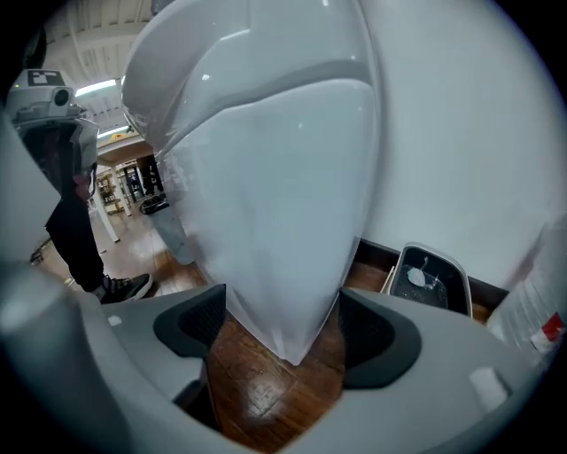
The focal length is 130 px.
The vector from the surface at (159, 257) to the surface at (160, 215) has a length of 30.2 cm.
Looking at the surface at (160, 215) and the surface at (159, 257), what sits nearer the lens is the surface at (160, 215).
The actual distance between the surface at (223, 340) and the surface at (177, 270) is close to 35.4 cm.
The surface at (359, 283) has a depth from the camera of 34.7 cm.
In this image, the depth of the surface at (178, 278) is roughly 41.2 cm.
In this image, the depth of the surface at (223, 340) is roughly 25.6 cm.
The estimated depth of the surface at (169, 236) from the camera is 41.1 cm.
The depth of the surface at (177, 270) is 44.5 cm.
